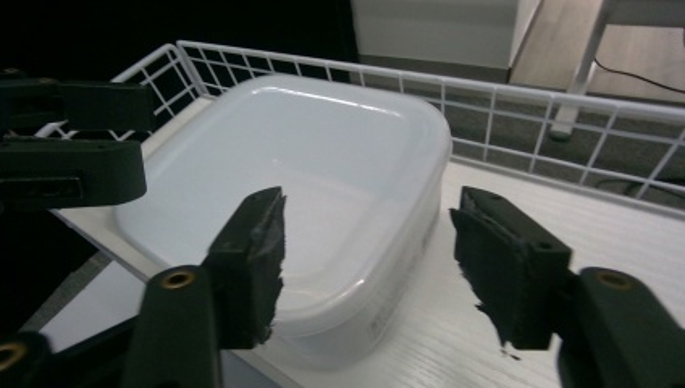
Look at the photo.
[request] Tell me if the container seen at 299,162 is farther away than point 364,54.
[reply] Nope
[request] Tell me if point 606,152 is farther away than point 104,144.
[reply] Yep
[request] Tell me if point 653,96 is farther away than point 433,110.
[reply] Yep
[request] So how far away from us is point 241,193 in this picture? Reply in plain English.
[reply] Depth: 143 mm.
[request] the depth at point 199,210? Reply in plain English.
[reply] Maybe 139 mm.
